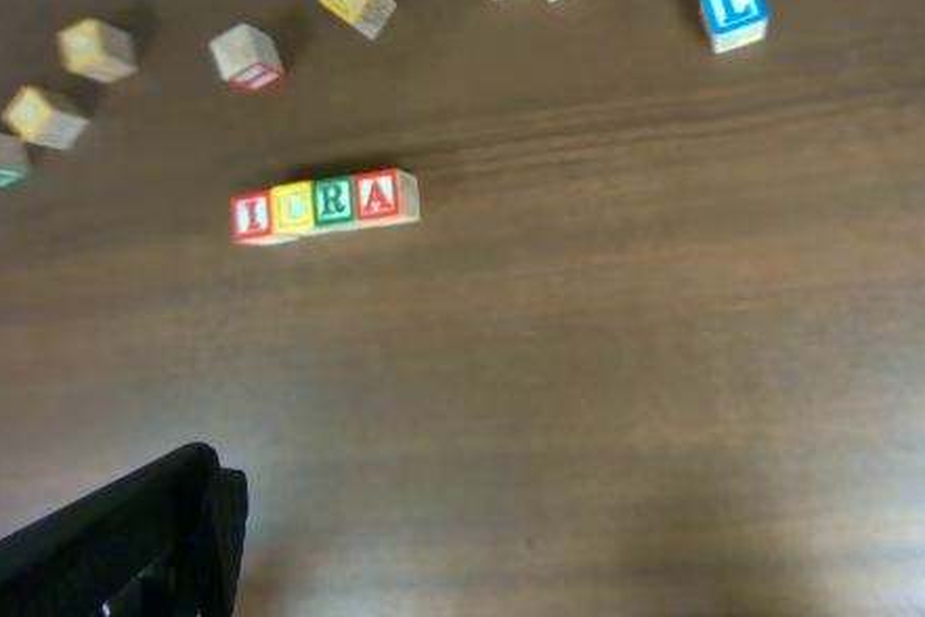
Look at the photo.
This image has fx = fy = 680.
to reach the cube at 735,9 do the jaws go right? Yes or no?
Yes
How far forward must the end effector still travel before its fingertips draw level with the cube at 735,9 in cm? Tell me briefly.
Approx. 33.4 centimeters.
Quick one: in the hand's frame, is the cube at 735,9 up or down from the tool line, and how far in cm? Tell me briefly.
Roughly 2.9 centimeters up.
